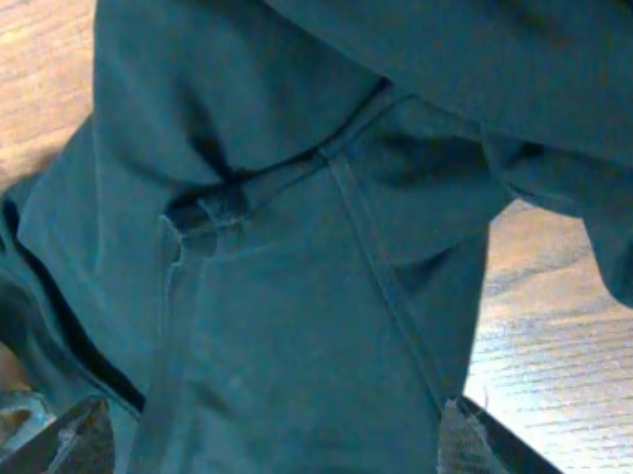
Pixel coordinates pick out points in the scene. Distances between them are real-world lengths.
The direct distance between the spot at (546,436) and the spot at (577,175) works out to 4.2 inches.
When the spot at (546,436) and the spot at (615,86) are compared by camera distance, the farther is the spot at (546,436).
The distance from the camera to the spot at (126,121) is 10.0 inches.
